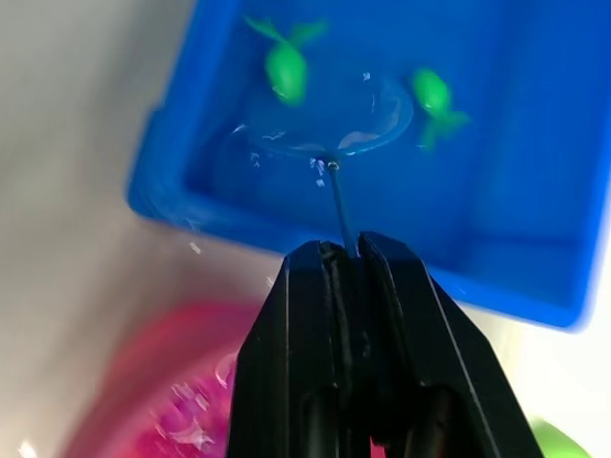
The range from the camera to pixel (x=6, y=415) is 0.173 meters.
From the camera's viewpoint, the farther of pixel (x=575, y=311) and pixel (x=209, y=43) is pixel (x=575, y=311).
Of pixel (x=482, y=339) and pixel (x=580, y=236), the shallower in depth is pixel (x=482, y=339).
